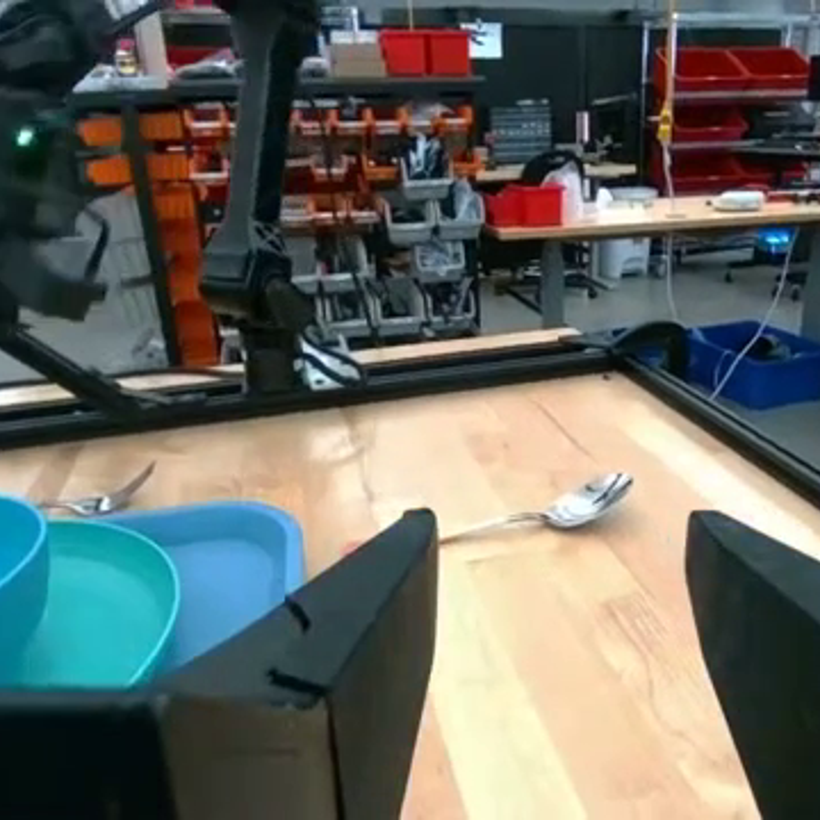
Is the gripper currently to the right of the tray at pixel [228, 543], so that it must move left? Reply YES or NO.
YES.
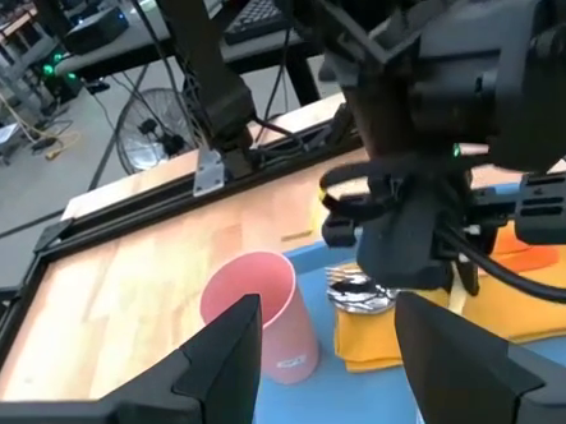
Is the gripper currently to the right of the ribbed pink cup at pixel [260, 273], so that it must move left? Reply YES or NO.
YES.
